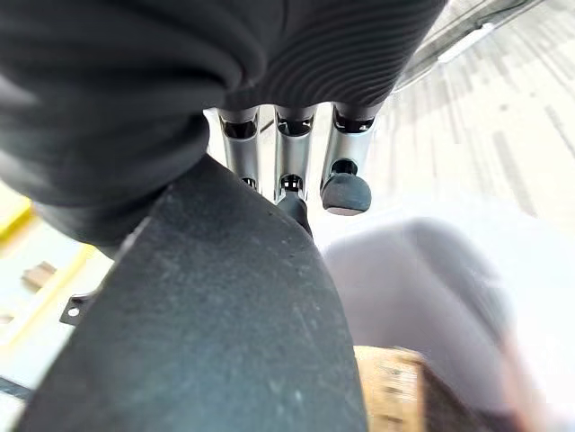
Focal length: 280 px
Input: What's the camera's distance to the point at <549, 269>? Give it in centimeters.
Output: I'd say 17.3 cm.
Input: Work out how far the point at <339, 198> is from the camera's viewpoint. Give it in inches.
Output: The camera is 5.3 in from the point at <339, 198>.
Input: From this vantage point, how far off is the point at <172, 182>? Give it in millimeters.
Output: Roughly 64 mm.
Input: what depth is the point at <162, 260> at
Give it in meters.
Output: The camera is 0.053 m from the point at <162, 260>.
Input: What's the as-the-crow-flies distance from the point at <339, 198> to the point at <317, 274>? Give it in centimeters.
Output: I'd say 6.9 cm.
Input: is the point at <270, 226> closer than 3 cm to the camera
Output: no
